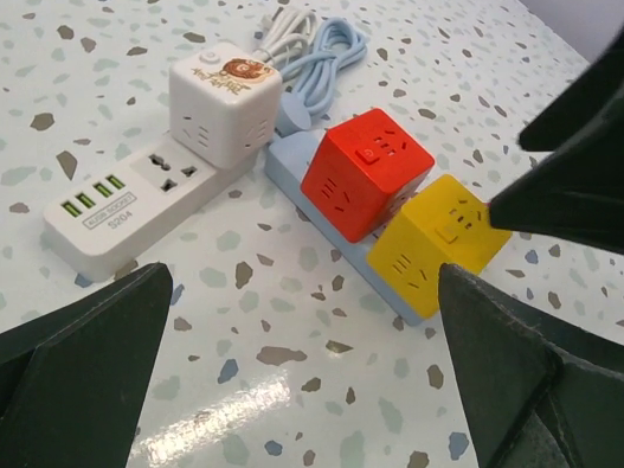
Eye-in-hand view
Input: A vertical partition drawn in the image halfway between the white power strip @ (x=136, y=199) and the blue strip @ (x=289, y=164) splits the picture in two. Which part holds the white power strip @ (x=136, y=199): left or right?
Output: left
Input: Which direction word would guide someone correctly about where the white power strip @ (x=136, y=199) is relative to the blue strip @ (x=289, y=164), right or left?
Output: left
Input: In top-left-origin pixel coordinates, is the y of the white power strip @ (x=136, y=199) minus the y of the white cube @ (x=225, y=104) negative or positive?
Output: positive
